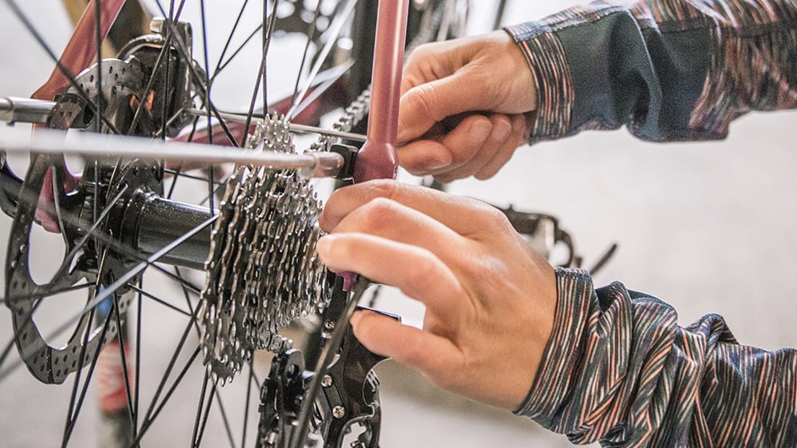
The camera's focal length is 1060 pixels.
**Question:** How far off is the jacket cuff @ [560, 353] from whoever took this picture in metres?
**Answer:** 0.506 meters

